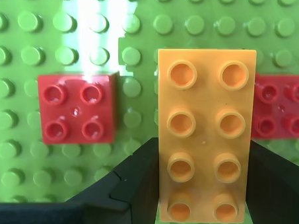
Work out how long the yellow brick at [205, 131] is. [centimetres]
It measures roughly 6.3 cm.

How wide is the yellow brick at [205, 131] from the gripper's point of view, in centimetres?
roughly 3.2 cm

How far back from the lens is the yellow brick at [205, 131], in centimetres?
8.9 cm.

